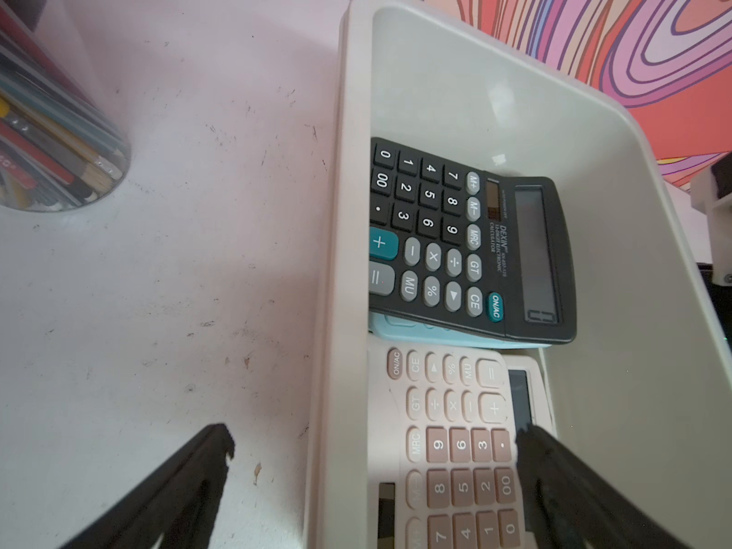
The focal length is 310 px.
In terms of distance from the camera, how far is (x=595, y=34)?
1.310 feet

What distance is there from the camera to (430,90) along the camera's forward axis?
7.47 inches

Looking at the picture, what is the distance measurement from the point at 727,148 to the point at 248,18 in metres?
0.765

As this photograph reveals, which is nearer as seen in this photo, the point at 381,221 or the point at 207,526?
the point at 207,526

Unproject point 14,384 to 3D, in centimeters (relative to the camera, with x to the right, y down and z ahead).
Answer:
(-18.6, 5.4, 16.6)

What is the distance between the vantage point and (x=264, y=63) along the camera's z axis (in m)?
0.293

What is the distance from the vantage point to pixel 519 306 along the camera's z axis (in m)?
0.205

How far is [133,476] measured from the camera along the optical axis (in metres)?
0.171

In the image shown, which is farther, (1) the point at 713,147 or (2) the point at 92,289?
(1) the point at 713,147

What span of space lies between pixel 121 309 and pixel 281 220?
0.118 m

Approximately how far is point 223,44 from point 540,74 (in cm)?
27.2

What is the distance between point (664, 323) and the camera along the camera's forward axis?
0.199 m

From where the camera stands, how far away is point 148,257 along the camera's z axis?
207 mm

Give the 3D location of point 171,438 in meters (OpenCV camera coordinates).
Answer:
(-0.113, 0.090, 0.182)

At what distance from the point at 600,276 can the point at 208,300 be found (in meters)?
0.289

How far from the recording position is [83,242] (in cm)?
19.7

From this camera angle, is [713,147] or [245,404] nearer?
[245,404]
